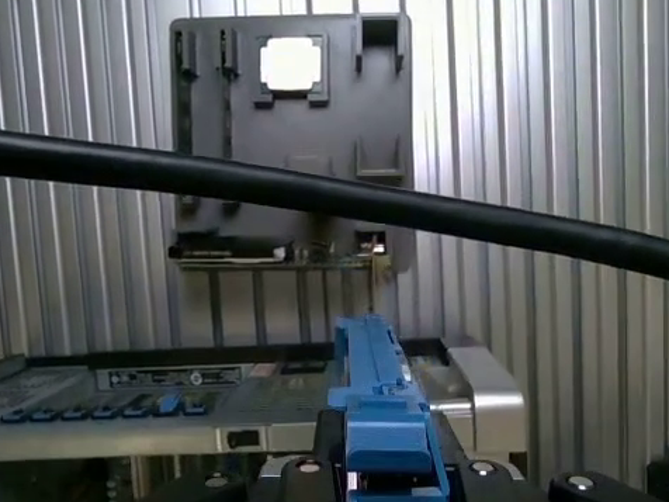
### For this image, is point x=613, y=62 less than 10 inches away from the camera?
Nope

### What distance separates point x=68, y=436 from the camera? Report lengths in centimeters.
About 33.5 centimeters

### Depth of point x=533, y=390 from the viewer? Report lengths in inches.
About 19.0 inches

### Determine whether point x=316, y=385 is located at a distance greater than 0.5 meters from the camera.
Nope

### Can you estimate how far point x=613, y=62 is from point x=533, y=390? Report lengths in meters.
About 0.289 meters

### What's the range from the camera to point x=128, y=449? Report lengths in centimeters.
About 33.2 centimeters

